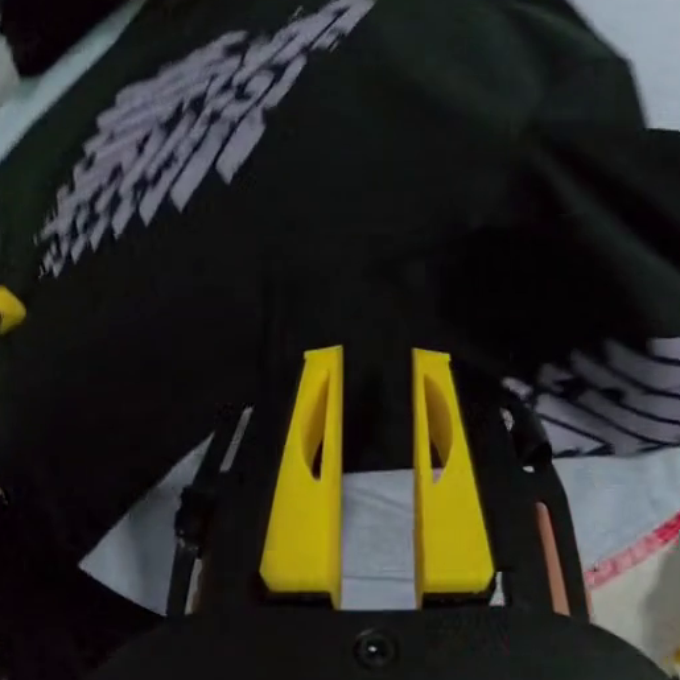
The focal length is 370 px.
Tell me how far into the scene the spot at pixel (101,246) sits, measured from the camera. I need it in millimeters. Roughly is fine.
About 288 millimetres.

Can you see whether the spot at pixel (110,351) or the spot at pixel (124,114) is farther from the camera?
The spot at pixel (124,114) sits farther back.

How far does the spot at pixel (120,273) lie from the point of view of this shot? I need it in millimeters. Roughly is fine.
276 millimetres or so.

